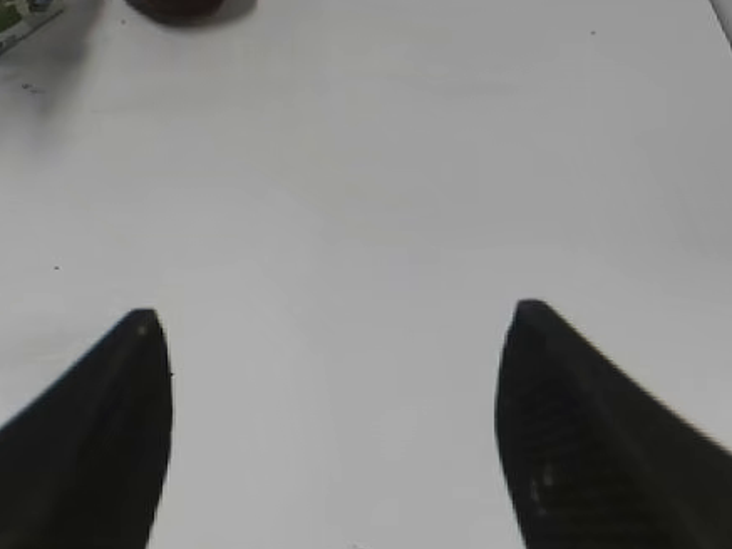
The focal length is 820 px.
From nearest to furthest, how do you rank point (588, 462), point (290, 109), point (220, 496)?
point (588, 462)
point (220, 496)
point (290, 109)

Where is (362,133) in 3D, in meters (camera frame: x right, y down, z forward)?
(-0.002, -0.078, 0.447)

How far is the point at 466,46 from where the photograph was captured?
0.494 meters

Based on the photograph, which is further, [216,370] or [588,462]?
[216,370]

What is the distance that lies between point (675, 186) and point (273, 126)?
0.708 feet

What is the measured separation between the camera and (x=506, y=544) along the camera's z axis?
32.7 cm

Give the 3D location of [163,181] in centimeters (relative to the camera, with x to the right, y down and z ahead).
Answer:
(-10.5, -4.8, 42.2)

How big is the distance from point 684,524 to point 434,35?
0.456 m

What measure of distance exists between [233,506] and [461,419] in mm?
99

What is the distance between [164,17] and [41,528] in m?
0.472

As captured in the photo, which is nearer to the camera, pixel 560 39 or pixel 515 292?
pixel 515 292

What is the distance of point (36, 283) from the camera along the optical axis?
38.6 centimetres

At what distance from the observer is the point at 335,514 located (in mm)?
332

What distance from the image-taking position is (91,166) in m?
0.427

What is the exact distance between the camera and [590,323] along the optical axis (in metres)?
0.380

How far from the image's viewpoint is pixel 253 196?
0.419 m

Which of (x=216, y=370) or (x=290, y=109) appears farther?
(x=290, y=109)

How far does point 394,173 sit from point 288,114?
72 mm

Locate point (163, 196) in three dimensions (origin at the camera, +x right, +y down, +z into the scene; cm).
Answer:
(-10.4, -4.0, 41.7)

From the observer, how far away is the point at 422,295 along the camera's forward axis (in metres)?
0.387

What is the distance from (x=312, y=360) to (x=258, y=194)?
99 mm

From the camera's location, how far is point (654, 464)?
8.4cm

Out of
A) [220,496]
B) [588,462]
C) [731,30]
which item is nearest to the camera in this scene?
[588,462]
